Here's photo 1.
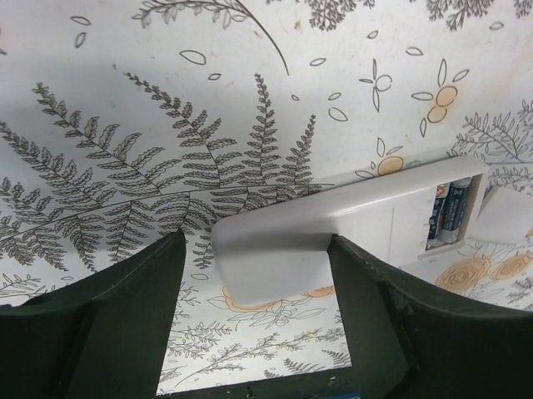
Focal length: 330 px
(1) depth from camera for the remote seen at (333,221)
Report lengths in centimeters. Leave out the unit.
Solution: 14.3
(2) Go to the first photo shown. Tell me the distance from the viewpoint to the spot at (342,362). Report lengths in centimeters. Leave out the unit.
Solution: 27.0
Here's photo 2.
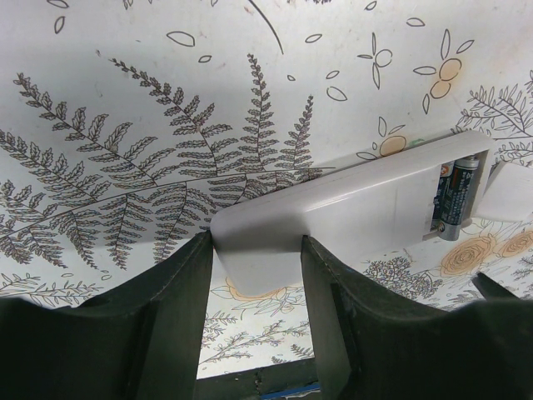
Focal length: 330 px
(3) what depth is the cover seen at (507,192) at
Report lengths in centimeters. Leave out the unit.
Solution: 17.8
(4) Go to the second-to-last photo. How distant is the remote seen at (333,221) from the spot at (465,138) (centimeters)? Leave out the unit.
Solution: 7.6
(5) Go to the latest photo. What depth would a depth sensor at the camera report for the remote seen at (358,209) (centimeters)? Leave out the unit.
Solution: 14.3
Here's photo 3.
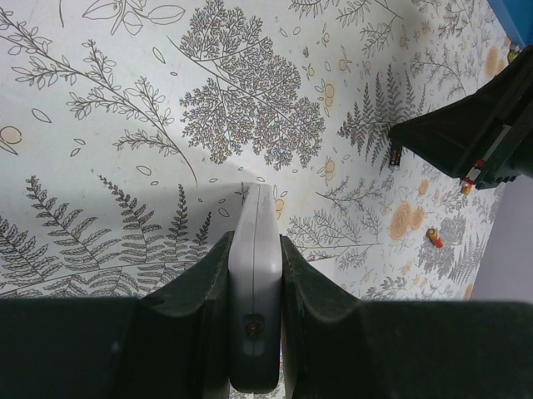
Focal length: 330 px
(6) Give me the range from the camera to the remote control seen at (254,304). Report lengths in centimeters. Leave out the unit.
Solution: 9.5
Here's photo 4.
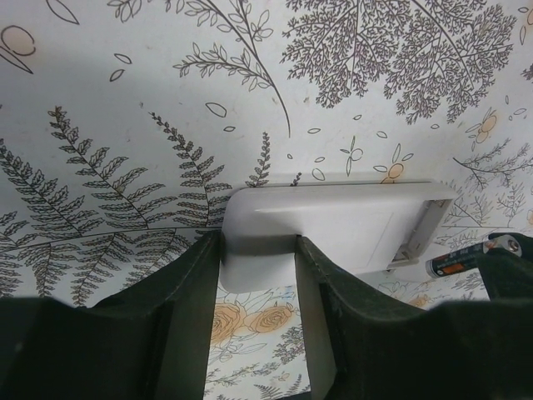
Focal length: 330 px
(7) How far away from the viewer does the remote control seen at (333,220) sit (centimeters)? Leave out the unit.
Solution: 15.1
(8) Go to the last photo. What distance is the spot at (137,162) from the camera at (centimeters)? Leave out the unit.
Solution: 11.8
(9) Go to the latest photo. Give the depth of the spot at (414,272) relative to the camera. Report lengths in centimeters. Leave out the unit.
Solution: 24.6
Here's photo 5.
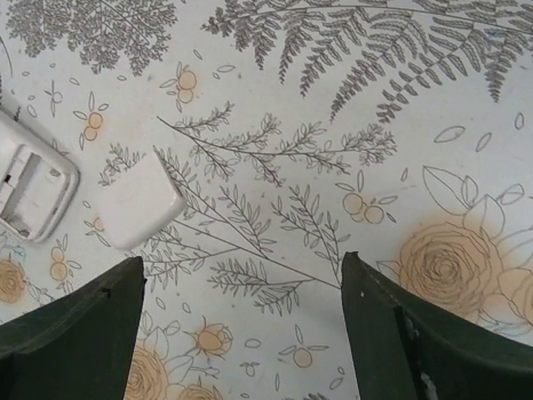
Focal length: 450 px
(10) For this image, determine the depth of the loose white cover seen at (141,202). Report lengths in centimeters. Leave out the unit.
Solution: 23.5
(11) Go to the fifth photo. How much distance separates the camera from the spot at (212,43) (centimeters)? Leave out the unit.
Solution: 22.7
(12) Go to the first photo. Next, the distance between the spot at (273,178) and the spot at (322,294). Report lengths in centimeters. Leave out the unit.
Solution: 9.7
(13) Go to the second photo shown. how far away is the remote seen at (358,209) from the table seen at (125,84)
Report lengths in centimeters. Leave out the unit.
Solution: 10.4
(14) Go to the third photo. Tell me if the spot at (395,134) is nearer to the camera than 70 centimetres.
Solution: Yes
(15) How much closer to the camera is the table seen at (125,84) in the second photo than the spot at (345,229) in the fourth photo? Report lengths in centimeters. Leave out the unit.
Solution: 5.2
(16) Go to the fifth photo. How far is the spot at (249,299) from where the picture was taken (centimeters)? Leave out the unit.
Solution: 22.1
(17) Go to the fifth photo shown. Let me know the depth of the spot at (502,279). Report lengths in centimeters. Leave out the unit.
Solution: 18.6
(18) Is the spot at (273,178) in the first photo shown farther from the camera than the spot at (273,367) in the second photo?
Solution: No
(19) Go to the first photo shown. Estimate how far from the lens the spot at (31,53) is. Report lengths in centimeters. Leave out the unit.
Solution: 9.8
